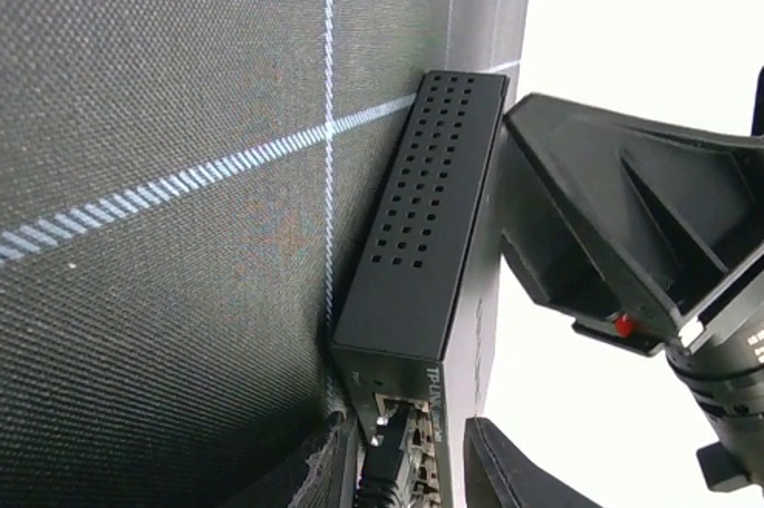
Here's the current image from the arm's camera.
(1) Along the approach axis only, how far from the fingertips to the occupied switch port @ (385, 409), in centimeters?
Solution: 0.6 cm
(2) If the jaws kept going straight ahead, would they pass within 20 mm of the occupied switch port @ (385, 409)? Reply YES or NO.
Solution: YES
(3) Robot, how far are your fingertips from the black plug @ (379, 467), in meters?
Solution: 0.013 m
